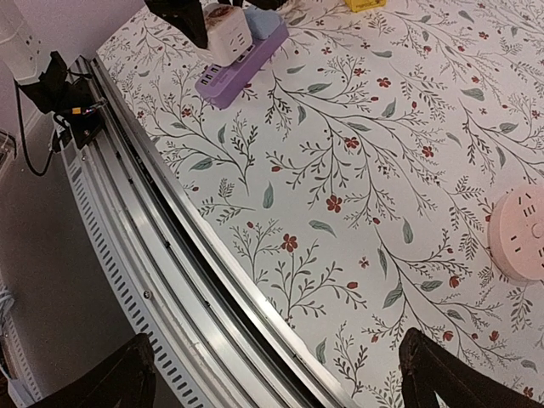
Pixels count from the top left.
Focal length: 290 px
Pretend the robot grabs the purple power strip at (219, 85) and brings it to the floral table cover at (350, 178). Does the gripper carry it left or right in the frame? Right.
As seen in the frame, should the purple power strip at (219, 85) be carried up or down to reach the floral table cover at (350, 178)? Down.
